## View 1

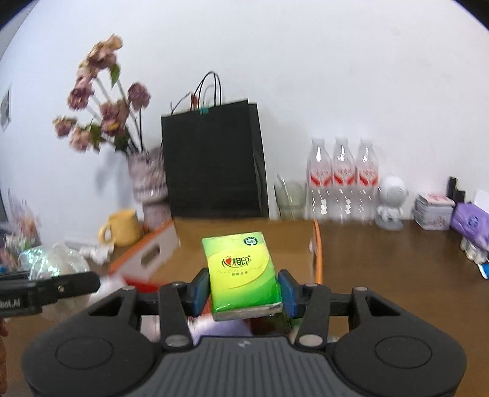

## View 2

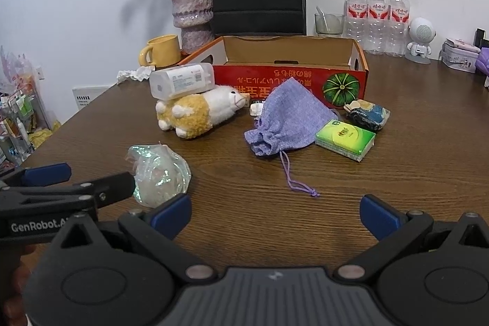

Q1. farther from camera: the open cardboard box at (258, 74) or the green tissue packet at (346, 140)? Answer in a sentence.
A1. The farther one is the open cardboard box.

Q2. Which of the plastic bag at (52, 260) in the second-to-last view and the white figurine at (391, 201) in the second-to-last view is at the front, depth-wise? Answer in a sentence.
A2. The plastic bag is nearer.

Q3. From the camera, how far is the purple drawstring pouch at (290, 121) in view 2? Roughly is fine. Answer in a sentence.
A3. The camera is 14 inches from the purple drawstring pouch at (290, 121) in view 2.

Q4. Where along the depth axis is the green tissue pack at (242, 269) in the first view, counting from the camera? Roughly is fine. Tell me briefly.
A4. 5 inches, roughly.

